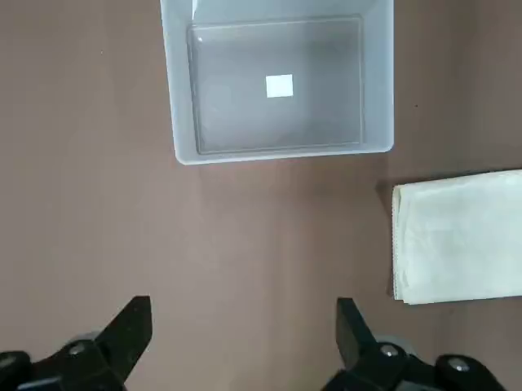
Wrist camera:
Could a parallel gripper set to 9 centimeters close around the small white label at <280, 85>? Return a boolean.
True
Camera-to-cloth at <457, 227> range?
I'd say 56.3 centimeters.
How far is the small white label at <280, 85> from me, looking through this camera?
The camera is 54.5 centimeters from the small white label at <280, 85>.
